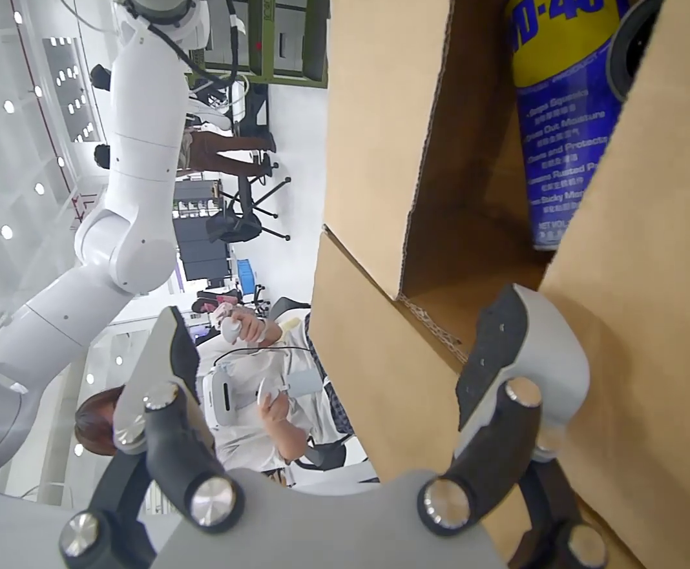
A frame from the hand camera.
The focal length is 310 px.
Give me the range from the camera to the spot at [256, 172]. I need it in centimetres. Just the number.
293.2
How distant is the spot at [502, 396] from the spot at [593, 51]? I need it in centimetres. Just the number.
17.3
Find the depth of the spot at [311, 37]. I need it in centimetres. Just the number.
145.6
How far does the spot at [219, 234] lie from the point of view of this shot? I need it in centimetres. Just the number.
292.2
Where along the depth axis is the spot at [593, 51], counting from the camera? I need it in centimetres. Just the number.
13.7
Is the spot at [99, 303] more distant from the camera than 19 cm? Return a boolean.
true
